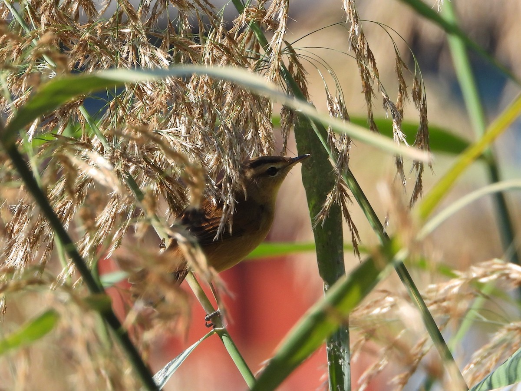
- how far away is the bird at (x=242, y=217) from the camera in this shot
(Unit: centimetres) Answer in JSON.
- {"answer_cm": 47.1}
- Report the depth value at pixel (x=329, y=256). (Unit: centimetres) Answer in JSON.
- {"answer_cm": 32.7}
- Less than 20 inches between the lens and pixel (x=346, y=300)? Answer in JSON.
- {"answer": true}
